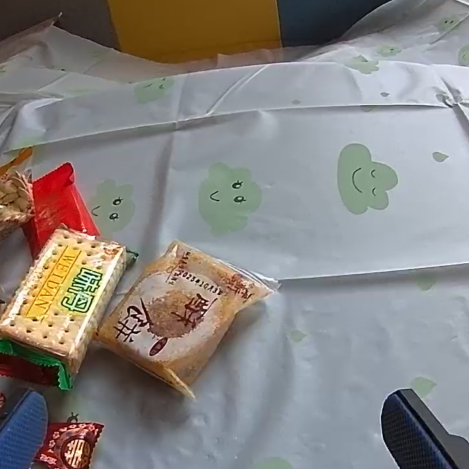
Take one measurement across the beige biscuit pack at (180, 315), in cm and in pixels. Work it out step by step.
True span ≈ 7.3 cm
Opposite edges: (141, 367), (223, 261)
Span in pixels = √((223 - 141)² + (367 - 261)²) = 134 px
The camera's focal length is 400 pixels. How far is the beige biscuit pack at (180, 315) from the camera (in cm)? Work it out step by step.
Distance from the camera = focal length × true span / span in pixels = 400 × 7.3 / 134 = 21.8 cm
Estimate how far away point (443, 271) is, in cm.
21.3
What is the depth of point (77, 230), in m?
0.266
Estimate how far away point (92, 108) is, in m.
0.380
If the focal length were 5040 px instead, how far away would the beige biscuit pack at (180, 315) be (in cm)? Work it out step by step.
Distance from the camera = focal length × true span / span in pixels = 5040 × 7.3 / 134 = 274.6 cm
